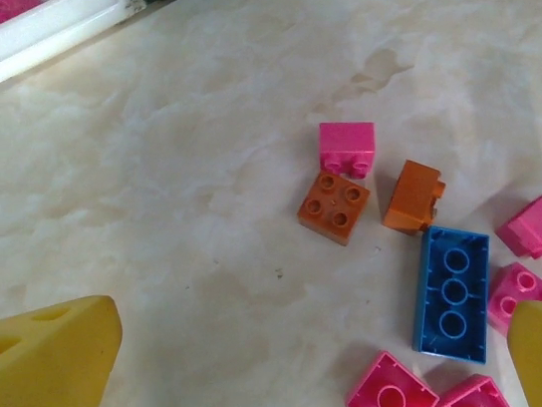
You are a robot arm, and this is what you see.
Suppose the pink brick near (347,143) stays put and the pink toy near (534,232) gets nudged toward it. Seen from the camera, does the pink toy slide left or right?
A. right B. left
B

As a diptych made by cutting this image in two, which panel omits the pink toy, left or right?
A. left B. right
A

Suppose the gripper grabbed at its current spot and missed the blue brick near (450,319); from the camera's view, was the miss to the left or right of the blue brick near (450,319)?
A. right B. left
B

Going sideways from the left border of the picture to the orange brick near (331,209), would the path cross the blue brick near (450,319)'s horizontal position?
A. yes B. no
B

